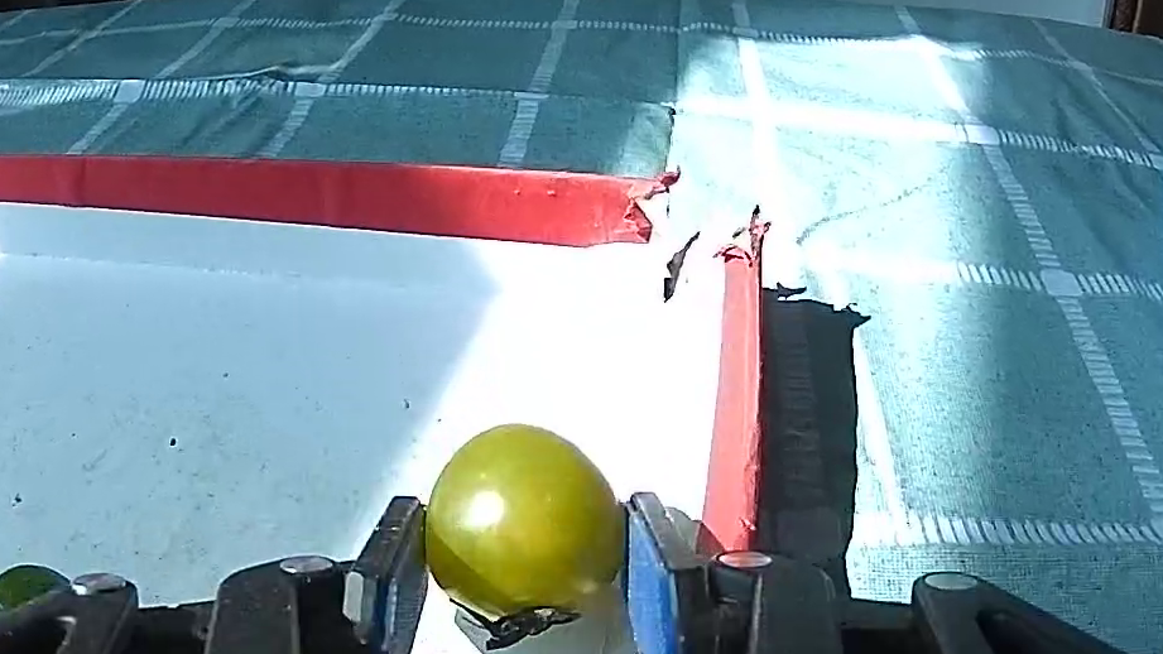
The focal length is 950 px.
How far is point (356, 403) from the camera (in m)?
0.221
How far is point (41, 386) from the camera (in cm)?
22.8
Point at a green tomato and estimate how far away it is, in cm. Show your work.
Location: (522, 517)
Edge pixels: (509, 424), (533, 606)
Span in pixels = sqrt((533 - 509)^2 + (606 - 424)^2) = 184 px
Physical span ≈ 2.7 cm
Depth = focal length * physical span / span in pixels = 950 * 2.7 / 184 = 13.9 cm
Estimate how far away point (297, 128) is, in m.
0.357
